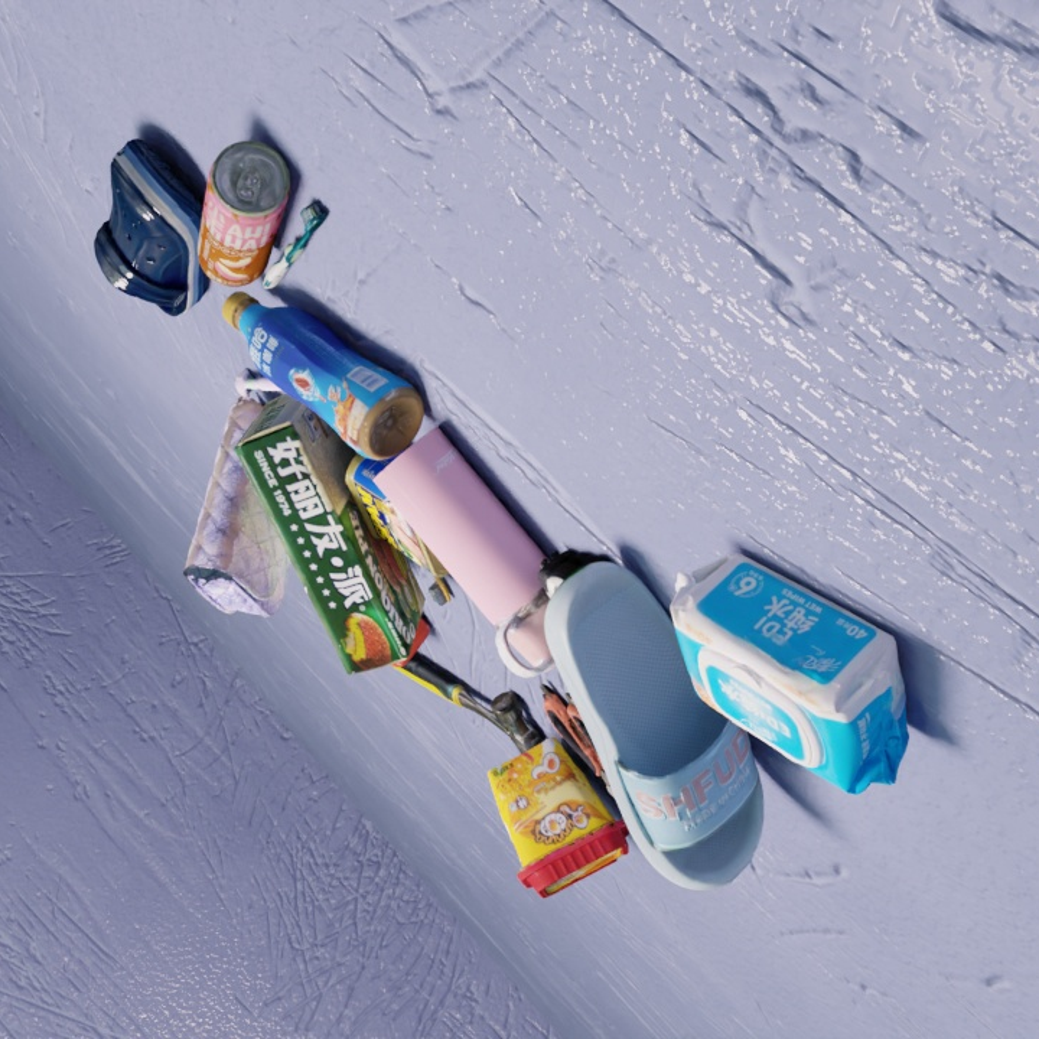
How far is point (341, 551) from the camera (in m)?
1.143
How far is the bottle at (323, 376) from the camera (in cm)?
105.7
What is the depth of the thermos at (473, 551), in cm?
100.5
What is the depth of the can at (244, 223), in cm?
97.6
